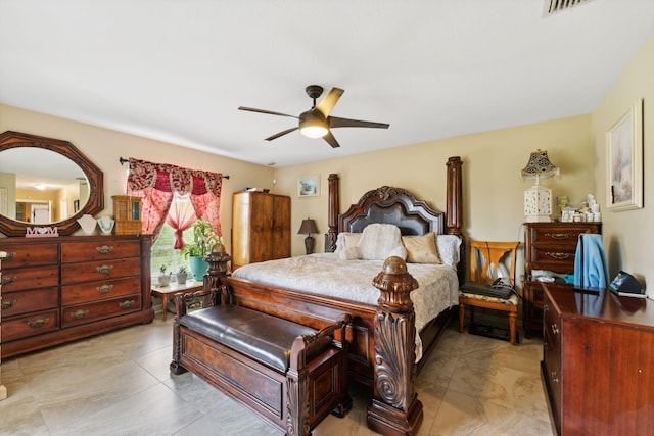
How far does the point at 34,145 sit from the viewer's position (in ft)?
9.73

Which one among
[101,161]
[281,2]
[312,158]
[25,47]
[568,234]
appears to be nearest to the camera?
[281,2]

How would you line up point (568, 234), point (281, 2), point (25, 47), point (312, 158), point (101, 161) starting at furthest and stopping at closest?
1. point (312, 158)
2. point (101, 161)
3. point (568, 234)
4. point (25, 47)
5. point (281, 2)

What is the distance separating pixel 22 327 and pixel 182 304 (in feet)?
5.79

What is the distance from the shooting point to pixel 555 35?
1748 millimetres

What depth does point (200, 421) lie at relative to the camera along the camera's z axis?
5.74ft

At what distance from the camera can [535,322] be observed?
2891 mm

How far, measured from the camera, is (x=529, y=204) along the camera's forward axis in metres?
2.94

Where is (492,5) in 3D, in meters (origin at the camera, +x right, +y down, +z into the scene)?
(0.93, -1.20, 1.51)

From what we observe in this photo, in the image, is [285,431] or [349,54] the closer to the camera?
[285,431]

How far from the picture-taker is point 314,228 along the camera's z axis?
5.01 meters

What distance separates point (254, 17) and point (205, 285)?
2.28m

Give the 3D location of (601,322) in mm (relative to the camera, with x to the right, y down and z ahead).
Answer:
(1376, 523, 1345)

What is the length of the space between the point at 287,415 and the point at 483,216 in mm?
3277

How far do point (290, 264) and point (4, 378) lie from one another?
2.53 m

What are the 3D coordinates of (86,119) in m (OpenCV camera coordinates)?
(-2.83, -1.15, 3.15)

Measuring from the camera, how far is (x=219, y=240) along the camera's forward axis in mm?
4625

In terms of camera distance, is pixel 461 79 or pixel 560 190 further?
pixel 560 190

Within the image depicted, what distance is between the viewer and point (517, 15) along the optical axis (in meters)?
1.59

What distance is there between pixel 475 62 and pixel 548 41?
1.41 ft

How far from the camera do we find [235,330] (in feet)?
6.15

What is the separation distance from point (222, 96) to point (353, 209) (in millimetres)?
2563

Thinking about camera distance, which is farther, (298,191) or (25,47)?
(298,191)
